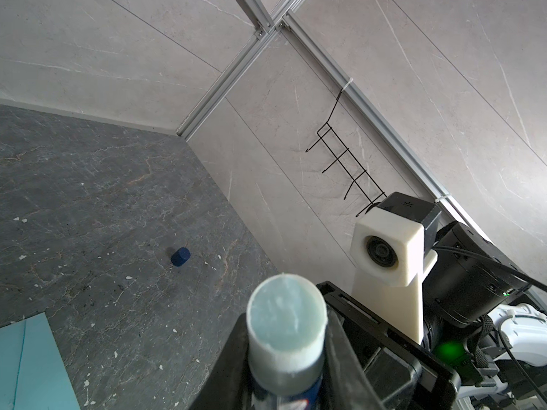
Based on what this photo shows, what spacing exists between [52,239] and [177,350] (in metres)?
0.227

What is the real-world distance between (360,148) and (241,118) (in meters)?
0.387

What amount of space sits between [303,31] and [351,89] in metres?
0.211

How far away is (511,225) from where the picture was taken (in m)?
0.557

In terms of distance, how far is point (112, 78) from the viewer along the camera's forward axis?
20.99 inches

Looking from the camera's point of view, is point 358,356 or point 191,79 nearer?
point 358,356

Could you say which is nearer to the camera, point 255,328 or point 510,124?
point 255,328

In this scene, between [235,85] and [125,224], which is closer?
[125,224]

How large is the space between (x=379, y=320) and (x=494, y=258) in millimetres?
106

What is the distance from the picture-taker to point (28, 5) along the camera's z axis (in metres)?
0.362

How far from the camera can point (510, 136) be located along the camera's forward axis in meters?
0.531

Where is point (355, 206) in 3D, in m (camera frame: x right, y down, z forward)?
(0.239, 0.002, 0.685)

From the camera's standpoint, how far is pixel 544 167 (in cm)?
51.7

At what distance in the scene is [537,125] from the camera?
0.511 meters

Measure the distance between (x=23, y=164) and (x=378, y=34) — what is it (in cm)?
78.4

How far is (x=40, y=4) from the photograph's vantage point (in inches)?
14.49

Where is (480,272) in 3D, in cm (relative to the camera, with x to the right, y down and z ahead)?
(15.4, 4.6, 17.1)

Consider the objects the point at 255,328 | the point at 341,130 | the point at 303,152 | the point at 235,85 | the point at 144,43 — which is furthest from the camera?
the point at 235,85

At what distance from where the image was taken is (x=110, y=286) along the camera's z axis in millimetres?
367

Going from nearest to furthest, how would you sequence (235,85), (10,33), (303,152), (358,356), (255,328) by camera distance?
1. (255,328)
2. (358,356)
3. (10,33)
4. (303,152)
5. (235,85)

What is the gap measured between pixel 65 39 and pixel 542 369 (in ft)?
2.888

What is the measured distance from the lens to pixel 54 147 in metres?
0.436

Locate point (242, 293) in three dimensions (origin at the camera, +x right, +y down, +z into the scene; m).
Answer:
(-0.067, 0.185, 0.560)
